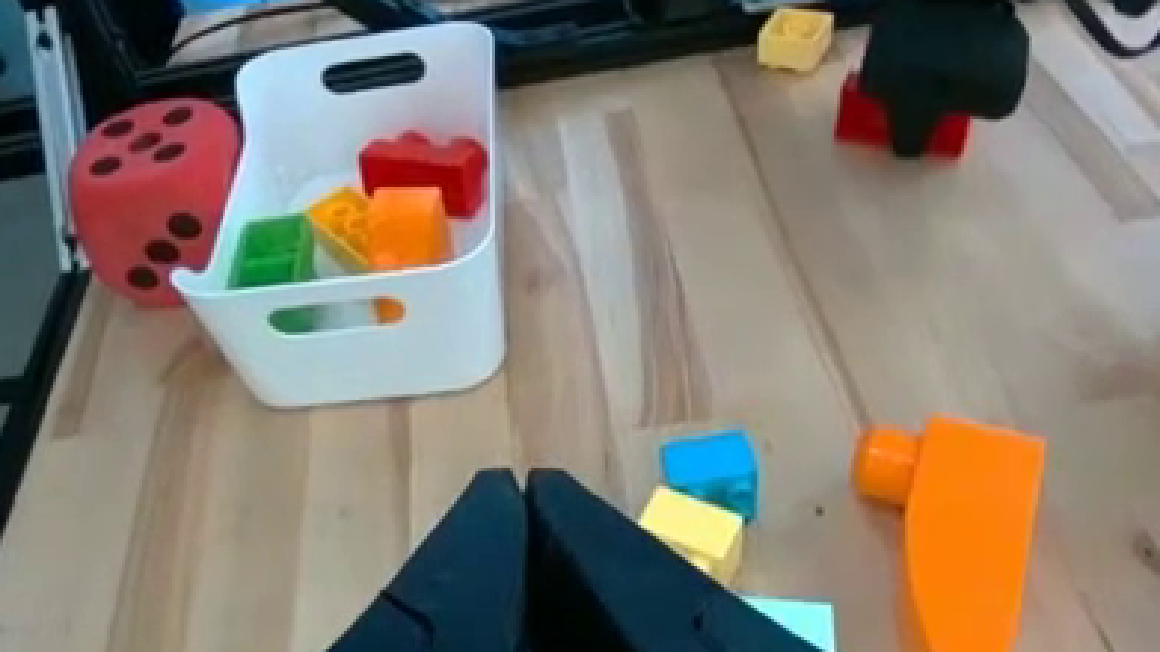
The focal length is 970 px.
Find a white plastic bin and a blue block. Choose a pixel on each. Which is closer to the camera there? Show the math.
White plastic bin: at (428, 354), depth ≈ 41.7 cm
Blue block: at (710, 469), depth ≈ 34.6 cm
Compare the depths: 34.6 < 41.7
Closer to the camera: blue block
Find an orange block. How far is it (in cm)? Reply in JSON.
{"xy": [962, 469], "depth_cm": 32.7}
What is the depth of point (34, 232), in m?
2.119
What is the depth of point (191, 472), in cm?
43.3
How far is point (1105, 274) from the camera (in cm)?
41.2
